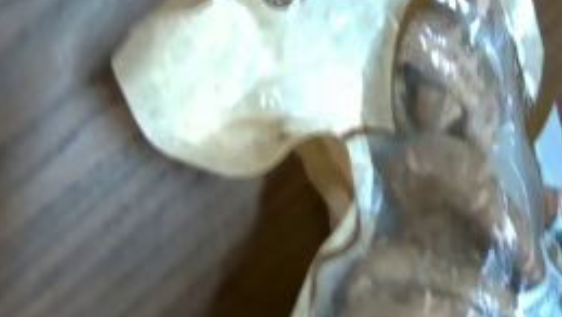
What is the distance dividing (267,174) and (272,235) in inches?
0.70

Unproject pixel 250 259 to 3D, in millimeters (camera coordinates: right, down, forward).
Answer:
(-8, 29, 209)

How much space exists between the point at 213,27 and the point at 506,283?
0.100 meters

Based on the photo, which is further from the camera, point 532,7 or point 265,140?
point 532,7

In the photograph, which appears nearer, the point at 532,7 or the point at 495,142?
the point at 495,142

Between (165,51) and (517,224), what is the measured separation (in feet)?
0.335

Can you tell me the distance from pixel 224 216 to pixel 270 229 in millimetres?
14

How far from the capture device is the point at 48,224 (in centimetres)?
18.9

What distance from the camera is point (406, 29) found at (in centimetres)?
18.6

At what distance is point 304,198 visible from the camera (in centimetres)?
21.4

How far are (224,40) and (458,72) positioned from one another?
67mm

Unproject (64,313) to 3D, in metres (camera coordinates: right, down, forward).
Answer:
(-0.056, 0.040, 0.192)

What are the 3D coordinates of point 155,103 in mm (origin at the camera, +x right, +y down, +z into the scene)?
(-29, -13, 165)

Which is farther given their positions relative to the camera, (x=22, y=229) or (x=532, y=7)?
(x=532, y=7)

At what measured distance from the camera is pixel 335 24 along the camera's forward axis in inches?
7.13

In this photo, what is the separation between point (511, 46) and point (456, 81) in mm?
31

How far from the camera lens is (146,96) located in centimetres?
16.2

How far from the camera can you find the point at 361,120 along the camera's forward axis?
19.0cm

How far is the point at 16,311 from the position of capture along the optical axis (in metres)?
0.188

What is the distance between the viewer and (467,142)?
19.6 centimetres

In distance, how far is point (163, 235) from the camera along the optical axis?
0.200m
